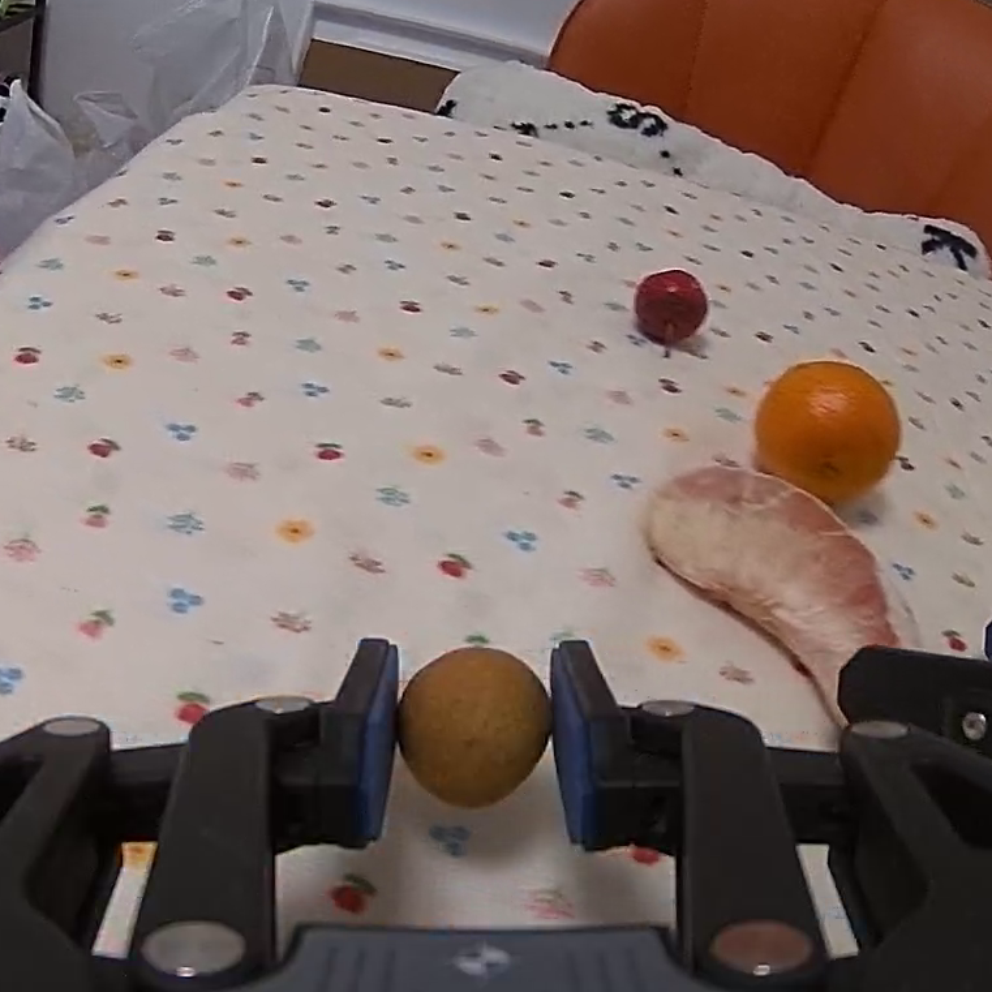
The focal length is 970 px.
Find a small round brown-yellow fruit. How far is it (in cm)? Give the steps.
Location: (473, 725)
Edge pixels: (474, 647), (474, 810)
Size in pixels = 810 - 647 = 163 px
True size ≈ 2.5 cm
Depth = focal length · true size / size in pixels = 970 · 2.5 / 163 = 14.9 cm
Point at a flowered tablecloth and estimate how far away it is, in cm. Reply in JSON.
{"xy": [232, 413], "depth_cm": 24.9}
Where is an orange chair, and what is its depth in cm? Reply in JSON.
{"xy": [833, 85], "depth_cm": 80.2}
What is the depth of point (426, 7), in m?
1.598
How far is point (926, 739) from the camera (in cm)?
9.6
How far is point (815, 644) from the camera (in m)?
0.216
